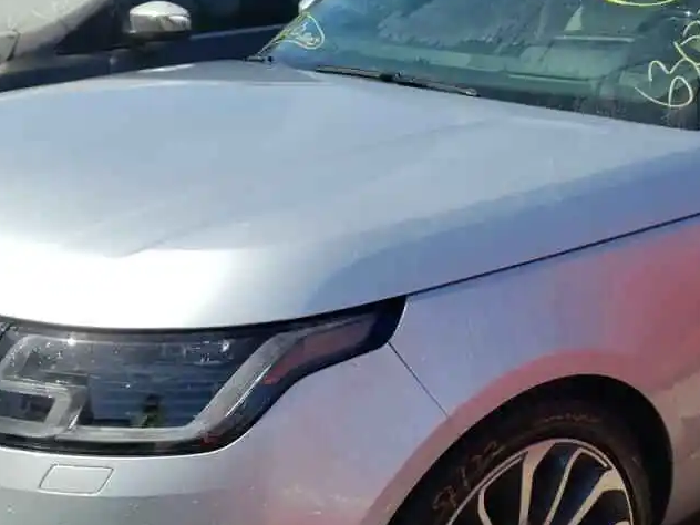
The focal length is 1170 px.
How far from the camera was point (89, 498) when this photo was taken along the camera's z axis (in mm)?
1805

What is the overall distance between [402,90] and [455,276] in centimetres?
101

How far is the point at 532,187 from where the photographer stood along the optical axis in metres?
2.18

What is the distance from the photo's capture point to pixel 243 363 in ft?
6.00

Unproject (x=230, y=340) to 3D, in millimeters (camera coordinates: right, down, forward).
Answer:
(-180, 119, 1838)

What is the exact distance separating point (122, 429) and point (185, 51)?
12.0 ft

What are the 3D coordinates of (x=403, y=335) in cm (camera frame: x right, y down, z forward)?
(9, 12, 191)

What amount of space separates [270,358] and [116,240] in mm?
333

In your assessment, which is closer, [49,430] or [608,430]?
[49,430]

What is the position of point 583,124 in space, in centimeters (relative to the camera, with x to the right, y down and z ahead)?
(52, -31, 255)

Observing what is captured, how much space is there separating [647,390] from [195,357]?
960mm

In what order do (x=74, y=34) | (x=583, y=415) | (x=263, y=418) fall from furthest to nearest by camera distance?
(x=74, y=34)
(x=583, y=415)
(x=263, y=418)

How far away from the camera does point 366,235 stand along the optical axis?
1.95 meters

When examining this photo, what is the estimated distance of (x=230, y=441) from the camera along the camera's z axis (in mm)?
1795

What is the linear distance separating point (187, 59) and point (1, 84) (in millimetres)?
819

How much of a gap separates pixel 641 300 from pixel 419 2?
1.38m

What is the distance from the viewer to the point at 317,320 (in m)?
1.86

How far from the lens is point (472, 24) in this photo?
3105 mm

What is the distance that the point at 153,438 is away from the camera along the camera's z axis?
1816 millimetres

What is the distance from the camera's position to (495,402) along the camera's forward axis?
1998 millimetres

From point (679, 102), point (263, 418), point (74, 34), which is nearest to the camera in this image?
point (263, 418)

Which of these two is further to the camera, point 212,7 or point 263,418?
point 212,7

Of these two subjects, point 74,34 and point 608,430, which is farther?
point 74,34
